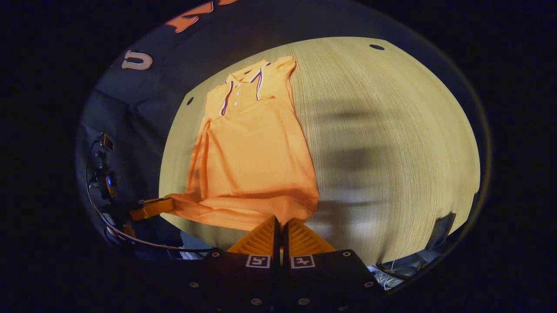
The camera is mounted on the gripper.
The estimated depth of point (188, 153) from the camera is 37.0 cm.
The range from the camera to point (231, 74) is 39.4 cm.
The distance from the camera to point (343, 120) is 20.5 cm.
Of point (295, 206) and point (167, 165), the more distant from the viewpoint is point (167, 165).
